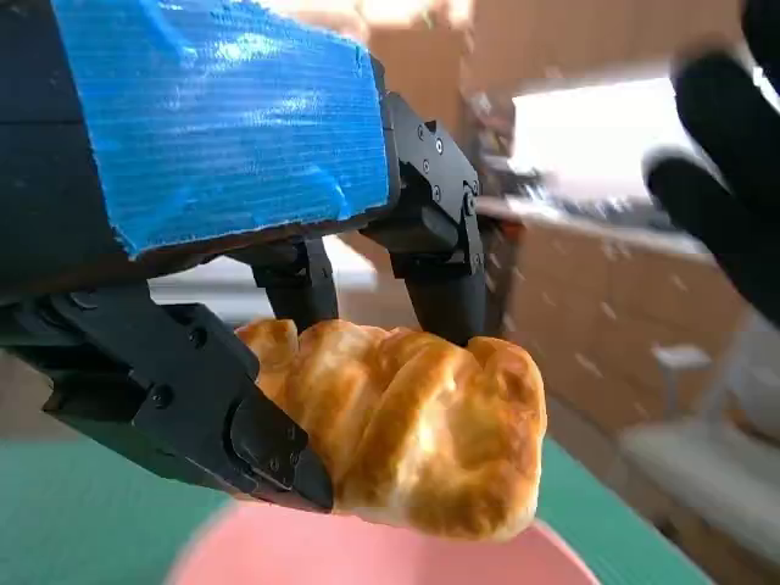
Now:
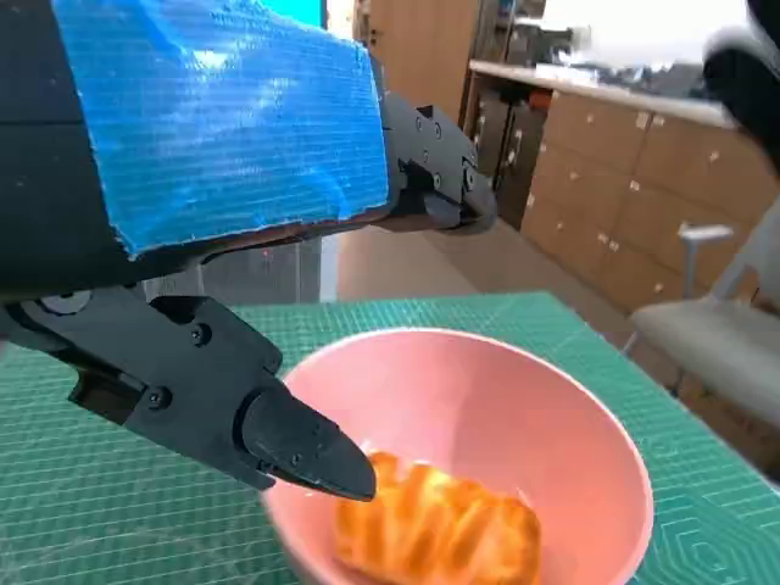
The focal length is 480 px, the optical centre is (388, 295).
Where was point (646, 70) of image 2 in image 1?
[607, 205]
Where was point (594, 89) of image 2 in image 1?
[562, 222]
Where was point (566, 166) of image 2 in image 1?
[541, 292]
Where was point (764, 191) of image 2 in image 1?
[727, 312]
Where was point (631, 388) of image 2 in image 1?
[621, 530]
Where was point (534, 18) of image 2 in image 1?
[502, 156]
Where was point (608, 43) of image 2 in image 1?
[571, 182]
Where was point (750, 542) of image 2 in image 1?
out of view
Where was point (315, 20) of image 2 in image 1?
hidden
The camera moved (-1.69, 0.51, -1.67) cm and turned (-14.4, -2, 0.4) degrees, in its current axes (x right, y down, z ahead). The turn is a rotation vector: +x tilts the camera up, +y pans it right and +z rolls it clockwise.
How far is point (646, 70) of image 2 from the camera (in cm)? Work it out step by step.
In image 1: (607, 205)
Lens distortion: small
Without the rotation = (607, 205) rotated by (14.4, 2, -0.4) degrees = (647, 66)
Shift in y = 66 − 70 = -4 px, too small to triangulate
Estimated depth ≈ 208.8 cm
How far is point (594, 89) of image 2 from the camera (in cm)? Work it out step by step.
In image 1: (562, 222)
Lens distortion: small
Without the rotation = (562, 222) rotated by (14.4, 2, -0.4) degrees = (594, 87)
Shift in y = 87 − 89 = -2 px, too small to triangulate
Estimated depth ≈ 208.3 cm
